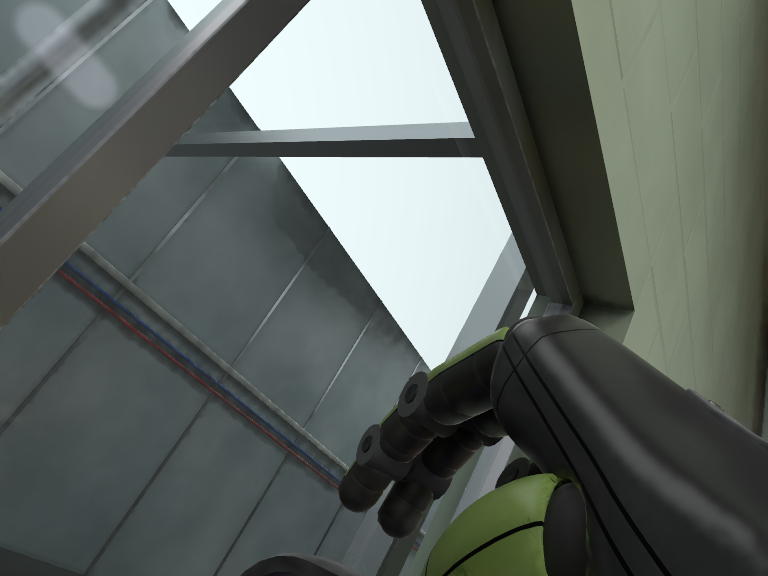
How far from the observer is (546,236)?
93.2 cm

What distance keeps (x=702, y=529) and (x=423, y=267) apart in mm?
5209

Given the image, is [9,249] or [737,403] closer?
[9,249]

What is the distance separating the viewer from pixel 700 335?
1644mm

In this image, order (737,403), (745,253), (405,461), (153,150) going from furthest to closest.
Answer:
(737,403)
(745,253)
(153,150)
(405,461)

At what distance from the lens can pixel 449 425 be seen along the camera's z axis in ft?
0.56

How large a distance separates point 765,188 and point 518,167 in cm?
209.3

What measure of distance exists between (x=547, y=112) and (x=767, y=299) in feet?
10.54

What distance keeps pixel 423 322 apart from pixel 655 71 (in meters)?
5.42

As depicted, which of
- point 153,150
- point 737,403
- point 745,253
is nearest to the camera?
point 153,150

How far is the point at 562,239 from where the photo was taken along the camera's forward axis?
968 mm

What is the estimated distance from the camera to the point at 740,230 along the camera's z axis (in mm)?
1975

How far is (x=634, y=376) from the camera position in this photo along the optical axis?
0.343ft

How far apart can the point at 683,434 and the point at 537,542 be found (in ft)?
0.09

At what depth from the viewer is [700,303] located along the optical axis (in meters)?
1.56

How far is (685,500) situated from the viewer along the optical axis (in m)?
0.07

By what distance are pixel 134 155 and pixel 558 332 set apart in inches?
13.32

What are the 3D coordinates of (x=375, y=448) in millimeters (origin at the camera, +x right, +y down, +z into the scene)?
(-3, 51, 178)

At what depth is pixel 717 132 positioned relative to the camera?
139.5 cm

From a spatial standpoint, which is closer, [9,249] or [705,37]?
[9,249]

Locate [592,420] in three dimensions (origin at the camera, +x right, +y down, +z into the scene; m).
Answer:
(0.036, 0.023, 0.096)

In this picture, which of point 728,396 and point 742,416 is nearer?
point 728,396

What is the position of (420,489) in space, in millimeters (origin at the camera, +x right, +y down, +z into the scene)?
(12, 68, 188)
